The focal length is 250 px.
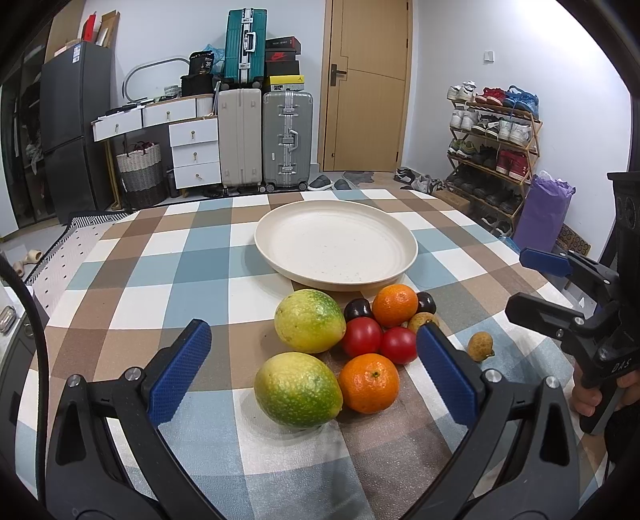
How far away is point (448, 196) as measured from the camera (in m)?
1.650

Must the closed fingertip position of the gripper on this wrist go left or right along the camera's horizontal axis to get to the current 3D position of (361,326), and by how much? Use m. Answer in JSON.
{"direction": "right", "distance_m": 0.040}

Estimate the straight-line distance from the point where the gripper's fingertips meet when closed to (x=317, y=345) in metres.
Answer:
0.059

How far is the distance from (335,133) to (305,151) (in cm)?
72.0

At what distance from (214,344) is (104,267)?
0.248m

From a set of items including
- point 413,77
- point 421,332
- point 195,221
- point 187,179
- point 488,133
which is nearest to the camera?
point 421,332

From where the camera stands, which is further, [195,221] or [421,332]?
[195,221]

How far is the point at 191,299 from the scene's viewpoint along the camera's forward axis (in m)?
0.247

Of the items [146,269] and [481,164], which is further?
[481,164]

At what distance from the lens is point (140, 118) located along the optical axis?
4.319 feet

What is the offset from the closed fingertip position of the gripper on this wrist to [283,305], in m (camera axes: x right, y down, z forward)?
(-0.023, 0.008, 0.062)

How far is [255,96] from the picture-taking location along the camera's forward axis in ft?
4.806

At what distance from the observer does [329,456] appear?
12.6 centimetres

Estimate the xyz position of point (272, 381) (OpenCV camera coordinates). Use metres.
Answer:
(-0.025, 0.078, 0.131)

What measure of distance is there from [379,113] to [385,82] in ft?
1.163

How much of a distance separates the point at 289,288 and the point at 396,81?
2.672 metres

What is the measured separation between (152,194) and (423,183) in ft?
7.892

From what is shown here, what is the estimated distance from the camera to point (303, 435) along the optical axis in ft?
0.457

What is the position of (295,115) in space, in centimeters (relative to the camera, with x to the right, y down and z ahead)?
(-13.0, -96.9, 156.2)

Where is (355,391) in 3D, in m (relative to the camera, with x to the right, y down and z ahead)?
(0.028, 0.095, 0.144)

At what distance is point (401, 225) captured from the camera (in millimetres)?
359

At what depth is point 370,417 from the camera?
0.152m

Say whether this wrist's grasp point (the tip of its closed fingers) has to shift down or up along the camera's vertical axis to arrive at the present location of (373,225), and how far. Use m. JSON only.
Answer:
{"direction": "up", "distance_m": 0.077}

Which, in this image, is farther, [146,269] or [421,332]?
[146,269]

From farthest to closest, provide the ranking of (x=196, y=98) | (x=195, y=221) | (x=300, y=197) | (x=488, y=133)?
(x=196, y=98) → (x=488, y=133) → (x=300, y=197) → (x=195, y=221)

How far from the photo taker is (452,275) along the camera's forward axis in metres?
0.310

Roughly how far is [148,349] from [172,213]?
12.62 inches
